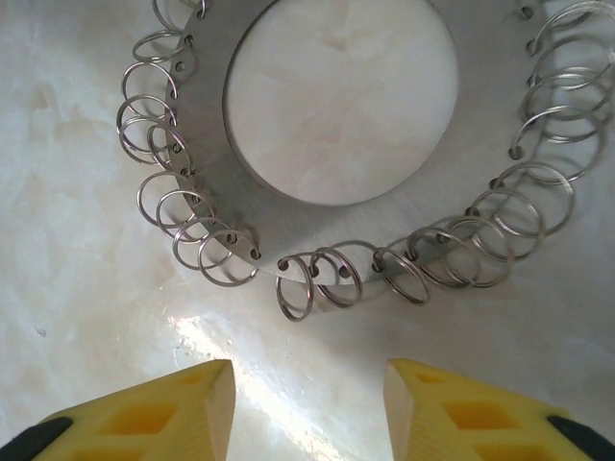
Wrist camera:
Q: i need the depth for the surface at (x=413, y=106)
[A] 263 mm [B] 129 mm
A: B
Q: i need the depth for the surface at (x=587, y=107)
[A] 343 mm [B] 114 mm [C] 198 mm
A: B
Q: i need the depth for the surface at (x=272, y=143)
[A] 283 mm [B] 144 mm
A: B
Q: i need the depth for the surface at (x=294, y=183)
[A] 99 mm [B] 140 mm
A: B
